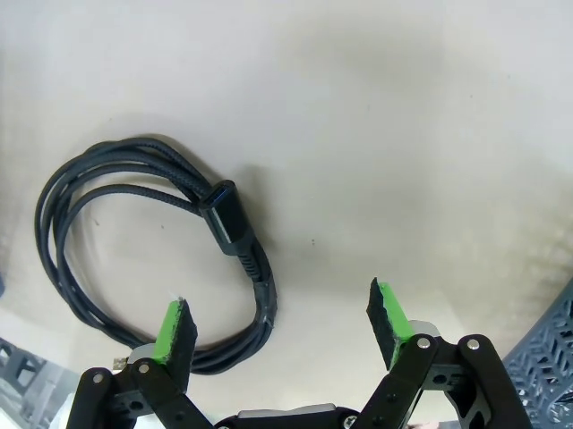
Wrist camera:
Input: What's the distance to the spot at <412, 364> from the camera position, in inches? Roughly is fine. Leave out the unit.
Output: 3
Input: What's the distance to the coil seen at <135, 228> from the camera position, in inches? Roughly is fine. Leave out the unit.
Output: 7
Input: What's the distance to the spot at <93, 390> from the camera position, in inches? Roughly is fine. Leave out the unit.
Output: 3
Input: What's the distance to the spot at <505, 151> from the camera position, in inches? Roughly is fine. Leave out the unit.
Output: 6
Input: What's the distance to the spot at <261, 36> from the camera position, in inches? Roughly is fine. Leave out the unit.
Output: 5
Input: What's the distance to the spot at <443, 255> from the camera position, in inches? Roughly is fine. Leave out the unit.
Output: 7
